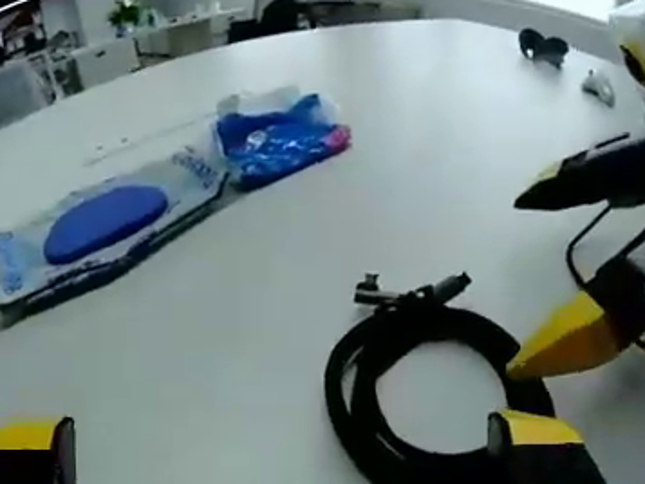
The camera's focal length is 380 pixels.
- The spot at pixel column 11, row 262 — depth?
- roughly 0.223 m
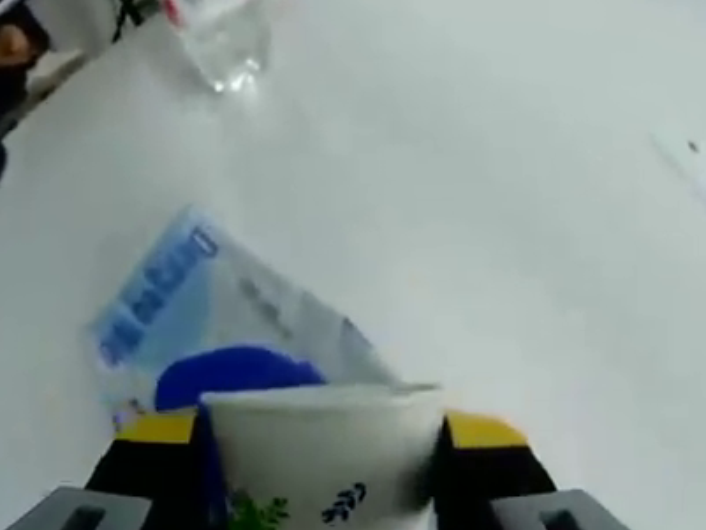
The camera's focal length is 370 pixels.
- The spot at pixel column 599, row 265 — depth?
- roughly 0.162 m
